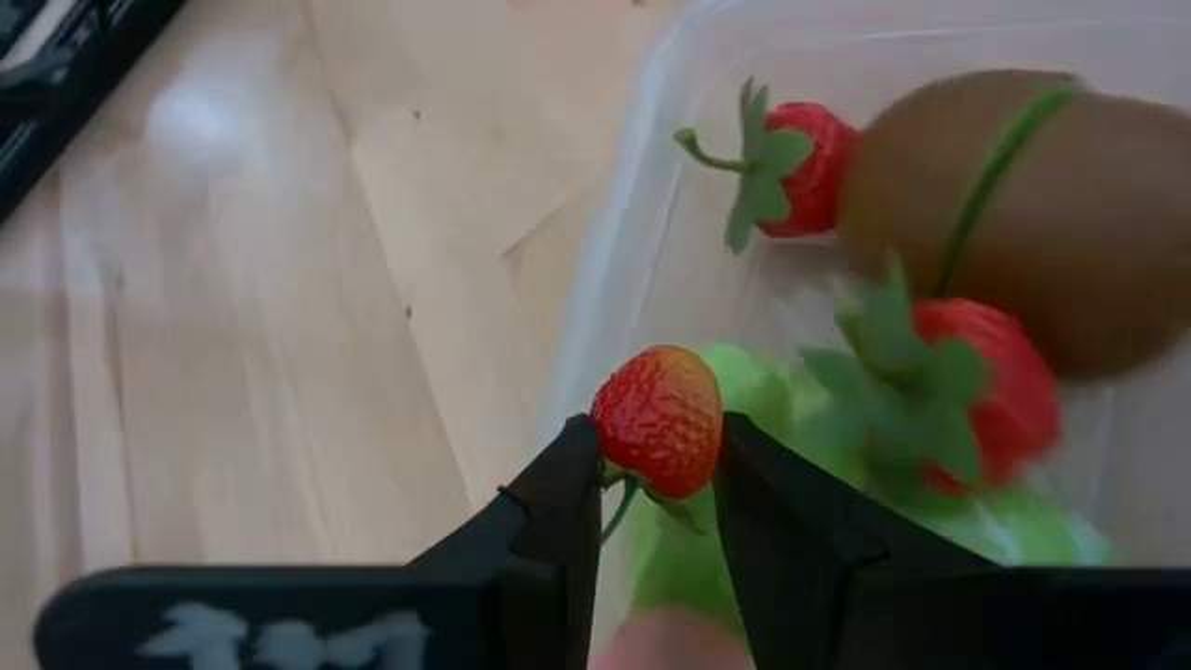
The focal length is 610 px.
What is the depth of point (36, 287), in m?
0.400
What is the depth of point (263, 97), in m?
0.314
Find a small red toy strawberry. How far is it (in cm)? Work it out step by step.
Location: (801, 140)
Edge pixels: (742, 88), (814, 233)
Apparent size = √((814 − 742)² + (233 − 88)²) = 162 px
Physical size ≈ 3.8 cm
Depth = focal length × physical size ÷ apparent size = 610 × 3.8 ÷ 162 = 14.3 cm
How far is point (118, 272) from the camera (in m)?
0.351
